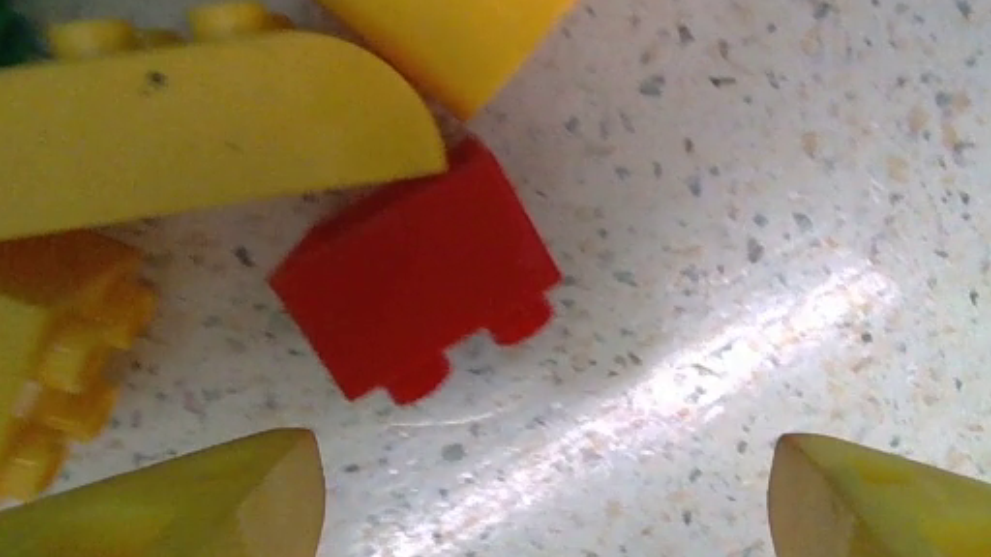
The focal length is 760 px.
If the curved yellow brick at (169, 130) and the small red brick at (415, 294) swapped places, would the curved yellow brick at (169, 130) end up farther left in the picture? No
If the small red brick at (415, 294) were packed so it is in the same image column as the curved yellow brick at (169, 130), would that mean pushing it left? Yes
